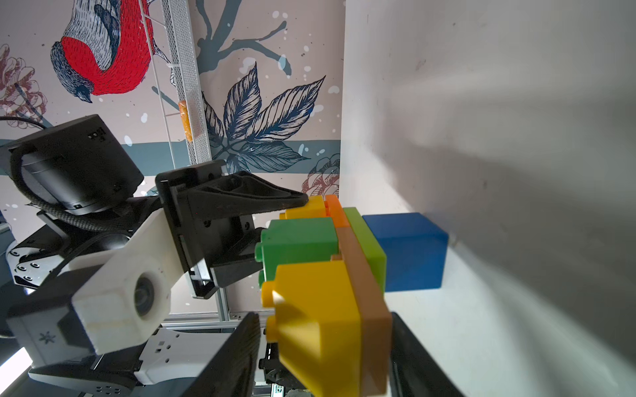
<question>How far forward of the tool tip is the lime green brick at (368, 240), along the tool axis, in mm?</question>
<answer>24 mm</answer>
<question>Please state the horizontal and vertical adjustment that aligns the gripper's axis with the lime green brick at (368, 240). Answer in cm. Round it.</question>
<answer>right: 2 cm, up: 2 cm</answer>
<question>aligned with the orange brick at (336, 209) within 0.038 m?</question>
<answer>yes</answer>
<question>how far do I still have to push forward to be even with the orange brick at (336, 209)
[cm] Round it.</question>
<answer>6 cm</answer>
